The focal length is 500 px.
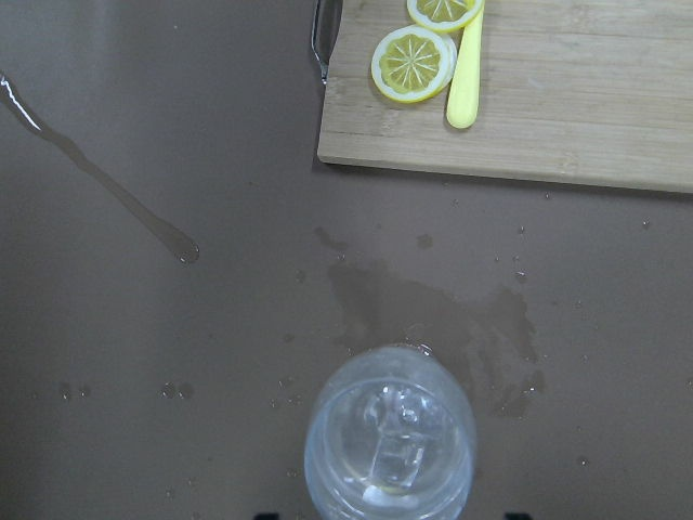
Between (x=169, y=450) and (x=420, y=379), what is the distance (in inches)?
10.39

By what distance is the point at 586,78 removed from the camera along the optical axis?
36.6 centimetres

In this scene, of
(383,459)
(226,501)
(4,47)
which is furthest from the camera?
(4,47)

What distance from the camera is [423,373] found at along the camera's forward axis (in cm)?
22.3

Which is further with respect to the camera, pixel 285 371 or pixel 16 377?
pixel 16 377

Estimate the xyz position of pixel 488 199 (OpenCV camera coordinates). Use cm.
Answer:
(10.8, -4.5, 38.2)

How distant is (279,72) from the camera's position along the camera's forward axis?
1.363 ft

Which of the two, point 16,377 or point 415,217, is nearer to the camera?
point 415,217

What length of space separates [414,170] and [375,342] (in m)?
0.136

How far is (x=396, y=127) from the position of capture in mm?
381

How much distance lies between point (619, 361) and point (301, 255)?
0.247m

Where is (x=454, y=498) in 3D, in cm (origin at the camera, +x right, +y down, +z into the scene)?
(4.4, 10.0, 20.8)

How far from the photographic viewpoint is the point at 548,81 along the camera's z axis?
0.369m

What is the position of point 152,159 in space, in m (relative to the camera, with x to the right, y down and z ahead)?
(-0.165, -0.083, 0.423)

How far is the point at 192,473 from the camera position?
15.38 inches

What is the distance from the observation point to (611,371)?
358 millimetres

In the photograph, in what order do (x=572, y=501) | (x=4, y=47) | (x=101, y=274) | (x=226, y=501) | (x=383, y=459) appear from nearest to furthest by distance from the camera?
1. (x=383, y=459)
2. (x=572, y=501)
3. (x=226, y=501)
4. (x=101, y=274)
5. (x=4, y=47)

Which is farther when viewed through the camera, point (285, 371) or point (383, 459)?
point (285, 371)

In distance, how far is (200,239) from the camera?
0.410 metres

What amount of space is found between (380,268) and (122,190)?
228 millimetres

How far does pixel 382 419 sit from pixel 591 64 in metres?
0.309

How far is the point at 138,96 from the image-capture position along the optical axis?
1.414 feet

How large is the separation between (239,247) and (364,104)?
5.89 inches
